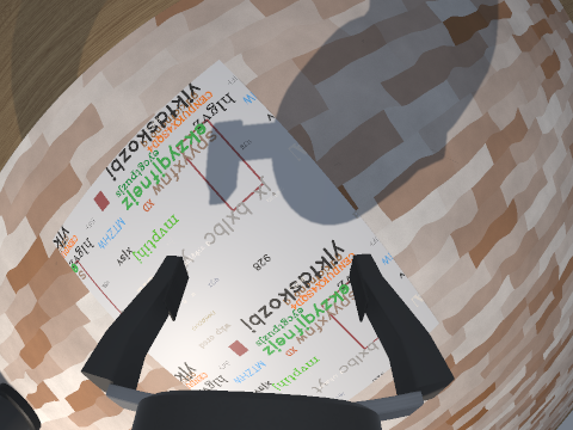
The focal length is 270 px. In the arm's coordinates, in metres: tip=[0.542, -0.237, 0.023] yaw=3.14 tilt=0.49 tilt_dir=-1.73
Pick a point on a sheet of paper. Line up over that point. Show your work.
Sheet of paper: pixel (235, 249)
Where the gripper would land: (265, 247)
Error right in the image ≈ -0.022 m
Error up in the image ≈ -0.001 m
Image right, in the arm's axes = (cos(yaw), sin(yaw)) = (cos(3.14), sin(3.14)) = (-1.000, 0.002)
Image up, in the arm's axes = (-sin(yaw), cos(yaw)) = (-0.002, -1.000)
Move = error right × image right + error up × image up = -0.022 × (-1.000, 0.002) + (-0.001) × (-0.002, -1.000) = (0.022, 0.001) m
New position = tip + move = (0.542, -0.237) + (0.022, 0.001) = (0.564, -0.236) m
Length of the move = √(0.022² + 0.001²) = 0.022 m
Lined up to begin with (within 0.02 m)? 0.022 ≥ 0.02, so no
